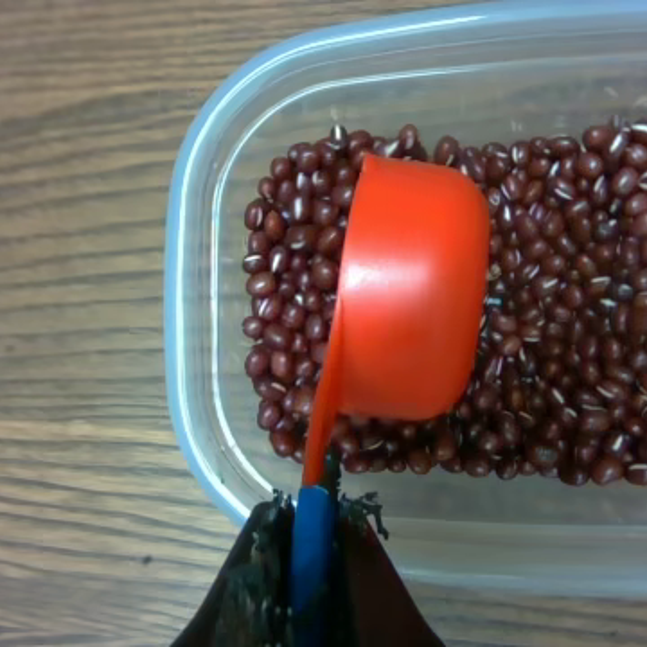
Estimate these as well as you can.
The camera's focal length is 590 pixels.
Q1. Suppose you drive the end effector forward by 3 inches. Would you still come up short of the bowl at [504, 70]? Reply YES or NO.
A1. YES.

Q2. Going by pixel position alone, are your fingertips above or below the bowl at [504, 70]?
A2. Below.

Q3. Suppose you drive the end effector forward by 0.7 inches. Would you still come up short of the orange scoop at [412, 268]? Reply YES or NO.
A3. YES.

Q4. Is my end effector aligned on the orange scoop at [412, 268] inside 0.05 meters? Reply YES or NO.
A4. YES.

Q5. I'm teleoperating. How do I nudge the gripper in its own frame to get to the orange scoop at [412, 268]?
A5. Right: 0.6 inches; up: 1.4 inches; forward: 1.2 inches.

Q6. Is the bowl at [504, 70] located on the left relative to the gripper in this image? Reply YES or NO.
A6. NO.

